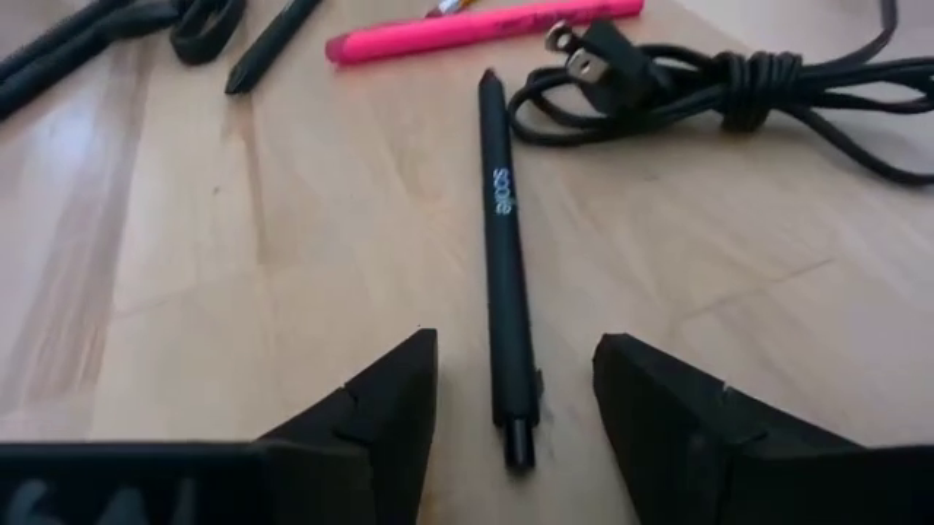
Input: Taking leftward in the camera view as positive, is the sideways position of the scissors minus that of the gripper positive or negative?
Output: positive
Input: Does the right half of the photo contain less or more of the scissors than the left half?
Output: less
